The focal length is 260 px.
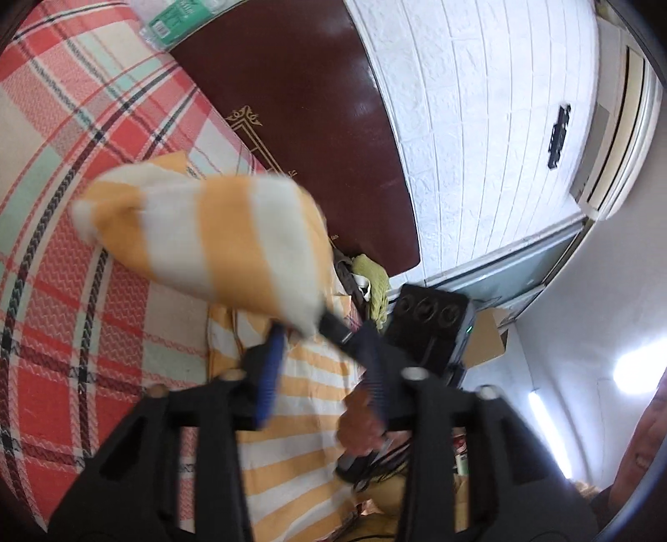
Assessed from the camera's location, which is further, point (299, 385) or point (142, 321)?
point (299, 385)

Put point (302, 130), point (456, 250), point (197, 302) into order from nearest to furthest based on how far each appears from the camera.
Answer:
1. point (197, 302)
2. point (302, 130)
3. point (456, 250)

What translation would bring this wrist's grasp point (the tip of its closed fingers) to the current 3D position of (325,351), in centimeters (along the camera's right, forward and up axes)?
(0.2, 26.5, -10.4)

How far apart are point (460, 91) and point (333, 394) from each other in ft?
2.04

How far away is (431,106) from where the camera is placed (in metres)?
0.42

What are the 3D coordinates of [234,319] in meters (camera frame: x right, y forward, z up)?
(-0.081, 0.216, -0.049)

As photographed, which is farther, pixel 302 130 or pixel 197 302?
pixel 302 130

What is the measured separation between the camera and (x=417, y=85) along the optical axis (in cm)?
38.2

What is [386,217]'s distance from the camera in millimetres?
633

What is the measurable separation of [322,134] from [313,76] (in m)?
0.12

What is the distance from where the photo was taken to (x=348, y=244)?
0.69m

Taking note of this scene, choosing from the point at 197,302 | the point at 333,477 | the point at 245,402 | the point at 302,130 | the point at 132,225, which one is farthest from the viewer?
the point at 302,130

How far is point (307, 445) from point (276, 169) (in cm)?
46.3

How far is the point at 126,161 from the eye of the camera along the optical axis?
14.5 centimetres

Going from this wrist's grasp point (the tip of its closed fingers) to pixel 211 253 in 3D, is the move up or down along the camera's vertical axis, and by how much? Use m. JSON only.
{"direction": "up", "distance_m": 0.040}

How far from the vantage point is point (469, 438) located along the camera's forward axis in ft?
0.20

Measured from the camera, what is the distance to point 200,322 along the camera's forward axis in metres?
0.18

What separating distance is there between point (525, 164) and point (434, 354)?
741 mm

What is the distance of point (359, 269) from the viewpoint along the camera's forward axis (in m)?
0.69

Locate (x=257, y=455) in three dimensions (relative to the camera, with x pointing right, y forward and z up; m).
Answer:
(-0.057, 0.167, -0.160)

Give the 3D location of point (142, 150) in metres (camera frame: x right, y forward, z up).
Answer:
(-0.158, 0.165, 0.099)

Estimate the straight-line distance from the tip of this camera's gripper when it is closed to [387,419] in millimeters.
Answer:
67

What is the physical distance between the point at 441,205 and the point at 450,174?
0.11m

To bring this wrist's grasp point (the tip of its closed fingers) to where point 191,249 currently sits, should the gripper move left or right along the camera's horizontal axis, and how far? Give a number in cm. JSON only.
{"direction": "left", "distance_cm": 6.1}

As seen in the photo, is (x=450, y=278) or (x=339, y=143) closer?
(x=339, y=143)

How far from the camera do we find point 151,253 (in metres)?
0.11

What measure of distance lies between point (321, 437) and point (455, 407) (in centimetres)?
27.7
